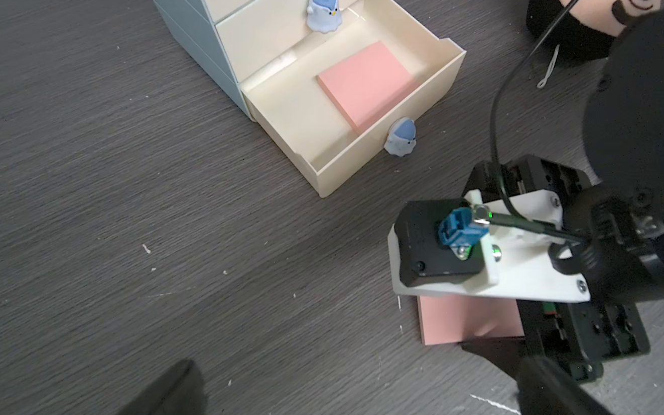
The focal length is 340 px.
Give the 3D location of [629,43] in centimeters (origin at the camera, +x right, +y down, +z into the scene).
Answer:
(8.6, -4.4, 9.0)

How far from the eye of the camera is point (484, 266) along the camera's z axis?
14.3cm

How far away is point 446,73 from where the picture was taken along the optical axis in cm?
28.0

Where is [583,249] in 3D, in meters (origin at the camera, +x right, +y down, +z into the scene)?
(0.113, 0.018, 0.146)

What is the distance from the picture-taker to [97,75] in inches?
13.68

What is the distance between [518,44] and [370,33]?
16.4 cm

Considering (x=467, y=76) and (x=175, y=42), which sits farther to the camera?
(x=175, y=42)

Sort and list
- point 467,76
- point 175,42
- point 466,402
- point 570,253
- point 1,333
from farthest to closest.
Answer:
1. point 175,42
2. point 467,76
3. point 1,333
4. point 466,402
5. point 570,253

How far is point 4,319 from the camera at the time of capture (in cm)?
26.8

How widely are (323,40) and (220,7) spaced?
0.148 meters

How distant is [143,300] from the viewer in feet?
0.879

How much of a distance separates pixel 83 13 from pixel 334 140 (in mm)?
320

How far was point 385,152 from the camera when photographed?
0.305 metres

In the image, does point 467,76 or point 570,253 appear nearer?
point 570,253

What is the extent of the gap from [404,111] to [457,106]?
78 millimetres

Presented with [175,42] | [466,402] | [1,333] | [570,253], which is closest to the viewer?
[570,253]

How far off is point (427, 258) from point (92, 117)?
0.339 meters

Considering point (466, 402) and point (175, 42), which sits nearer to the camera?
point (466, 402)

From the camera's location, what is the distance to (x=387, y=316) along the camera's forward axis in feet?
0.839

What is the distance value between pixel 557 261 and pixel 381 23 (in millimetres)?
264

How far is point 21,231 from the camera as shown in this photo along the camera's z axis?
29.1 cm

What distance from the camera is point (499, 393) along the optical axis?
235mm

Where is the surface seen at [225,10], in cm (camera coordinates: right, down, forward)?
(-6.7, -11.7, 21.3)
